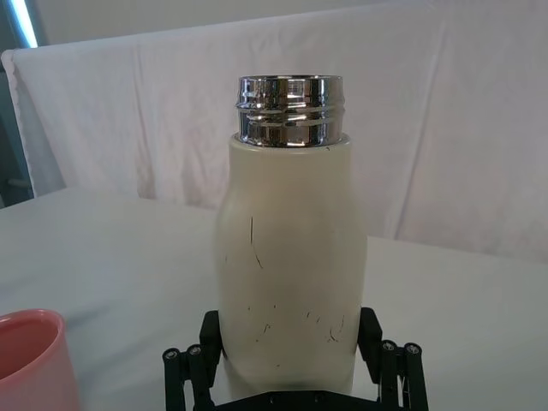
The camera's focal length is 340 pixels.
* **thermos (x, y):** x=290, y=266
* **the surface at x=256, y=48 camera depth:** 53.3 cm
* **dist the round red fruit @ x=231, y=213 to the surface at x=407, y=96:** can't see any round red fruit
